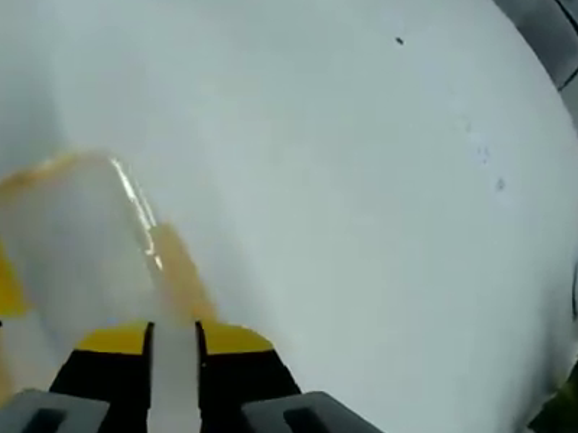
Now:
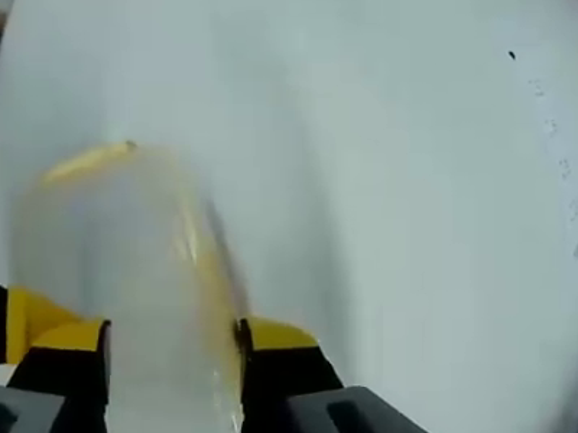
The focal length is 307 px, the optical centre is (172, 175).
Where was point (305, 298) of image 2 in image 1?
[251, 275]
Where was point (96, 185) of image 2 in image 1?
[33, 210]
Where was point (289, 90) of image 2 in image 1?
[200, 100]
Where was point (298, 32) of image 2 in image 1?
[203, 51]
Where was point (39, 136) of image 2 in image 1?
out of view
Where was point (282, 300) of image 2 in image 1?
[231, 282]
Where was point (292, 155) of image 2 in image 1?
[211, 154]
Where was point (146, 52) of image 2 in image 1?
[66, 83]
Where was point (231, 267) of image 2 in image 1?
[176, 262]
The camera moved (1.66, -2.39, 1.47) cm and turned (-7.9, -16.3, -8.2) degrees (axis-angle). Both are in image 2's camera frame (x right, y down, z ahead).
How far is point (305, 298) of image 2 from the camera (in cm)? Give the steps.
Same point in image 1: (251, 275)
Lens distortion: too large to triangulate
Depth by eye: about 17.0 cm
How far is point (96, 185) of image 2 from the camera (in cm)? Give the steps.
Same point in image 1: (33, 210)
Lens distortion: too large to triangulate
Depth by eye: about 23.8 cm
